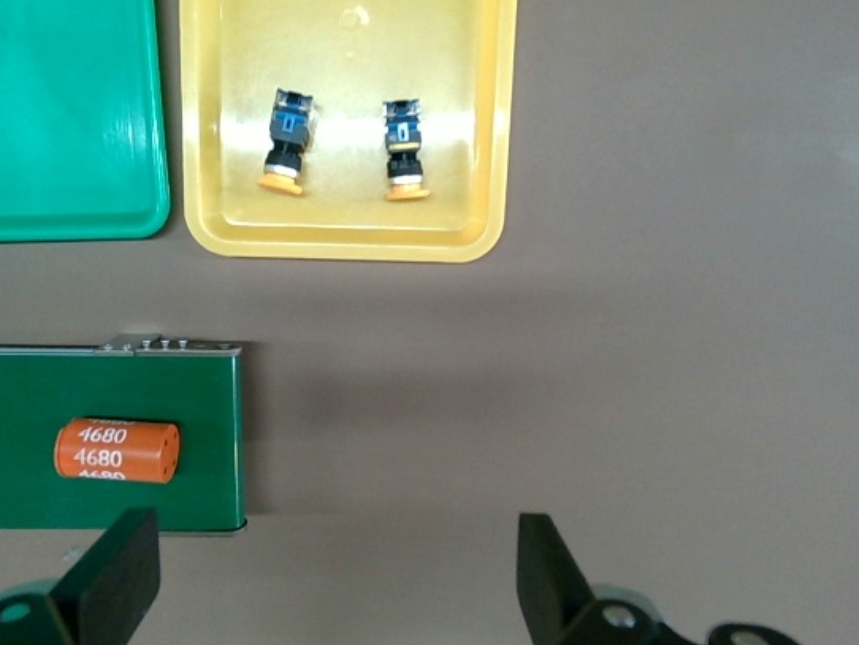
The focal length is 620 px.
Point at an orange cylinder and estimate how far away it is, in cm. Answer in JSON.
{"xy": [100, 449], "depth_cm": 46.9}
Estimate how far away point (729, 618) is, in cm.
60.8
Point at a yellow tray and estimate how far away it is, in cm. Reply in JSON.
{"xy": [357, 16], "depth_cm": 50.5}
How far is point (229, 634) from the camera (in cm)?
60.2
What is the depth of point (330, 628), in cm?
60.3
